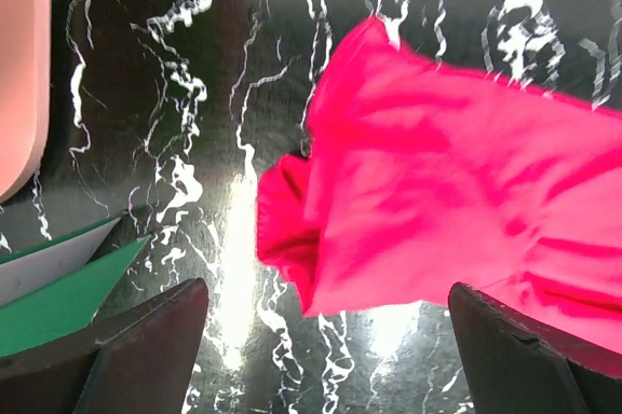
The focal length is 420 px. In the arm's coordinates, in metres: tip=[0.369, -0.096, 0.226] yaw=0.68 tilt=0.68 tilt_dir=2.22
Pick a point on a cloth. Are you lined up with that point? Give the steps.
Cloth: pixel (446, 175)
Going straight down, the gripper lands at: (325, 218)
Offset right in the image ≈ 0.097 m
Offset up in the image ≈ 0.034 m
Image right, in the arm's axes = (cos(yaw), sin(yaw)) = (cos(0.68), sin(0.68)) = (0.778, 0.629)
Image up, in the arm's axes = (-sin(yaw), cos(yaw)) = (-0.629, 0.778)
Move = offset right * image right + offset up * image up = 0.097 * (0.778, 0.629) + 0.034 * (-0.629, 0.778) = (0.054, 0.087) m
Target = tip + move = (0.369, -0.096) + (0.054, 0.087) = (0.423, -0.009) m
Distance to move = sqrt(0.054^2 + 0.087^2) = 0.102 m
Lined up (within 0.02 m)? 0.102 >= 0.02, so no
